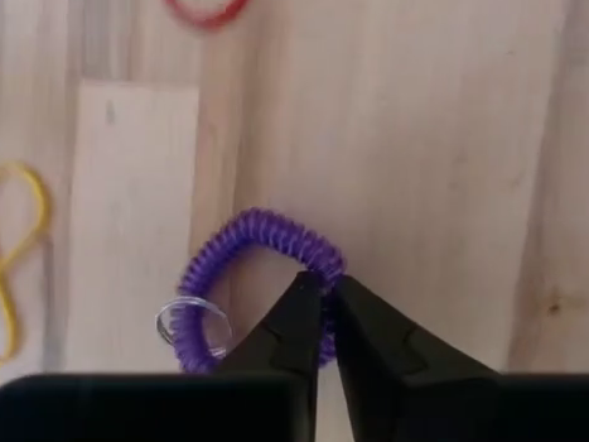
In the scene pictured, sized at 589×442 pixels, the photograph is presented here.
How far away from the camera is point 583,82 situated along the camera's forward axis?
0.322 ft

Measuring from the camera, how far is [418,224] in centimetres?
10.9

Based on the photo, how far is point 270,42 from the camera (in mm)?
113

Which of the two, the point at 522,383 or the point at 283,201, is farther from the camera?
the point at 283,201

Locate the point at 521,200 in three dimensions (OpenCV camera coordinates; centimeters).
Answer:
(5.7, -0.5, 10.3)

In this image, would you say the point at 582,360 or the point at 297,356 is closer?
the point at 297,356

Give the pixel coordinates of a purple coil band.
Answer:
[262, 264]

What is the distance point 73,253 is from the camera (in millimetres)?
133

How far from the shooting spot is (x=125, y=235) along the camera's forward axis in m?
0.128

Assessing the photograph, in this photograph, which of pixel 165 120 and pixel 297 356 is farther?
pixel 165 120

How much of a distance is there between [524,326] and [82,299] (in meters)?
0.133

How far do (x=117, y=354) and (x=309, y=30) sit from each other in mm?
116

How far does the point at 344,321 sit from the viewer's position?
8.6 centimetres

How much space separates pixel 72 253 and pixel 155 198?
3.6 cm

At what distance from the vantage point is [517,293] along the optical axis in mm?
105

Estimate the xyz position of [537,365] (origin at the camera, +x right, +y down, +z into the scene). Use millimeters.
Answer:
(63, 38, 106)

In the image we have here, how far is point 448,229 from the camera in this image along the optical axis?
10.8 centimetres

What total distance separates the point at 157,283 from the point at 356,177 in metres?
0.069
